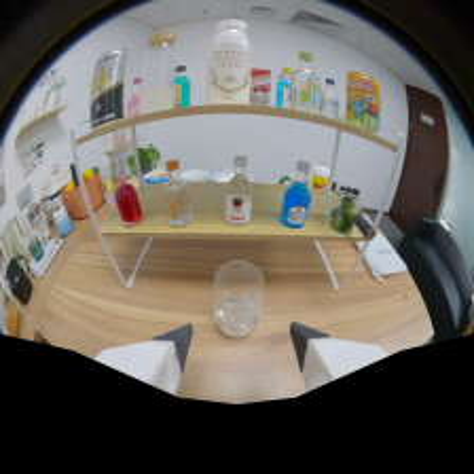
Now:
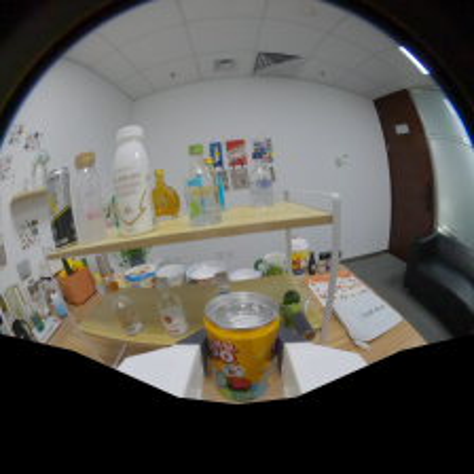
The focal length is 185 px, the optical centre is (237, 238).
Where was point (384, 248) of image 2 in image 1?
[385, 210]
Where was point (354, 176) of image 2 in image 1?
hidden
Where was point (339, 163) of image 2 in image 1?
hidden
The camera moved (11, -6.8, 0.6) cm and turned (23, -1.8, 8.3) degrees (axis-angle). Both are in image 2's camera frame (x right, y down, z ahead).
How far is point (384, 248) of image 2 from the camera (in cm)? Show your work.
Match in image 1: (385, 210)
Lens distortion: too large to triangulate
Depth by eye ~ 226.2 cm
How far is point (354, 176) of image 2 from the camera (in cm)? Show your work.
Match in image 1: hidden, so can't triangulate
Depth by eye ~ 196.1 cm
